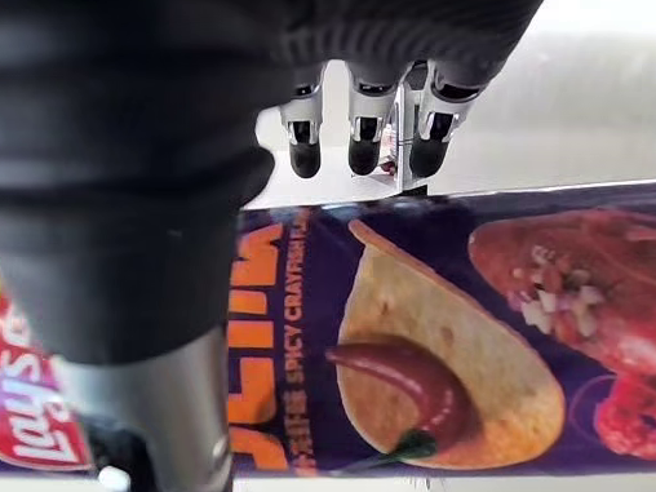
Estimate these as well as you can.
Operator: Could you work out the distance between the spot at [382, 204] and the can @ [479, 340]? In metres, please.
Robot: Approx. 0.041 metres
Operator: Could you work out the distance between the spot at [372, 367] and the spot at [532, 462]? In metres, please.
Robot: Approx. 0.041 metres
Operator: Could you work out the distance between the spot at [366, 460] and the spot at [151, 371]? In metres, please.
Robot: Approx. 0.056 metres
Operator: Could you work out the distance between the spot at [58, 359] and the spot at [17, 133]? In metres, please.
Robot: Approx. 0.035 metres
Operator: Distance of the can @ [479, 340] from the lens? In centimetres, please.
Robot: Approx. 9.1 centimetres
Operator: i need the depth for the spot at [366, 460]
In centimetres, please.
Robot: Approx. 9.0 centimetres
